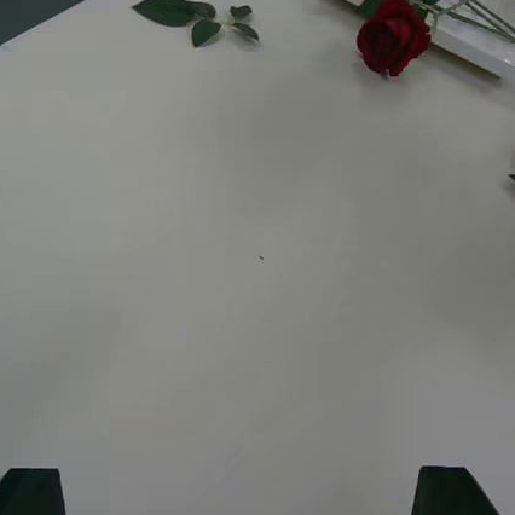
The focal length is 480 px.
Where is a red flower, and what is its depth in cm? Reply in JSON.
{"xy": [395, 34], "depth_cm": 57.5}
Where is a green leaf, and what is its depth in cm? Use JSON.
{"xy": [202, 32], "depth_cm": 58.4}
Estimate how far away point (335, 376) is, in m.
0.383
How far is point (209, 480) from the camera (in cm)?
32.0
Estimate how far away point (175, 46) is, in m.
0.566
